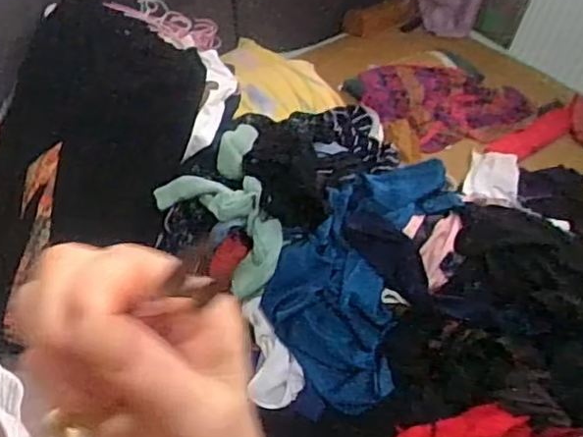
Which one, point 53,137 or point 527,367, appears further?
point 53,137

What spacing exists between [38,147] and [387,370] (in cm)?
103.2

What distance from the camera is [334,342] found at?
1329mm

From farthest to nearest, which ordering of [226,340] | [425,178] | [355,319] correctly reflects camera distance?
[425,178], [355,319], [226,340]

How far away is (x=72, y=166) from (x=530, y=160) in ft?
4.623

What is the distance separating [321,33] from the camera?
2603 mm

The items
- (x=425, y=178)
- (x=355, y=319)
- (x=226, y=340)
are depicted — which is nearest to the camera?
(x=226, y=340)

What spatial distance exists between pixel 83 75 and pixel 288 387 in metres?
0.982

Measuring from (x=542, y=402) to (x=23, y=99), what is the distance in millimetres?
1413

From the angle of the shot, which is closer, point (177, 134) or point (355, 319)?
point (355, 319)

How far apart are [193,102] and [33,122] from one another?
0.430 meters

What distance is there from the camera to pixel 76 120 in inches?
64.82

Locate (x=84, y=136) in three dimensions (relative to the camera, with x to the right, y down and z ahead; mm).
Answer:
(-558, -217, 1645)

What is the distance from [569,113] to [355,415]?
1498mm

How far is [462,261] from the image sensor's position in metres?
1.541

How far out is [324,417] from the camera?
1.299 m

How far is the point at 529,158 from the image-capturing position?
6.989 feet

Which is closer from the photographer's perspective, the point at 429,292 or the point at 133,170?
the point at 429,292

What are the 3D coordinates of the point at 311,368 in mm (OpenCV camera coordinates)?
(37, 317, 1318)

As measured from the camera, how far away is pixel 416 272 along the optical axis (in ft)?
4.644

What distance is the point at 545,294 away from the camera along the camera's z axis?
1451mm

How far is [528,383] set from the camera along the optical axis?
4.460ft

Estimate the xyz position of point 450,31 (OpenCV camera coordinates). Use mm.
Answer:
(586, -700, 2595)
